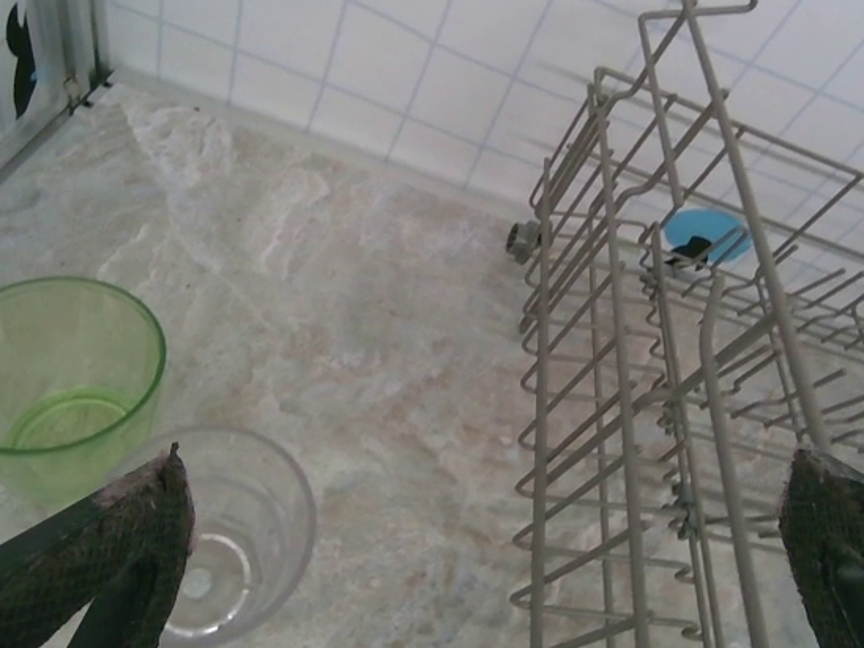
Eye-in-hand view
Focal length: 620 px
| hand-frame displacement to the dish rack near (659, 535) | right 11 cm; down 26 cm; forward 21 cm |
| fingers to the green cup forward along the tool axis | 19 cm |
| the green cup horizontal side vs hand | left |
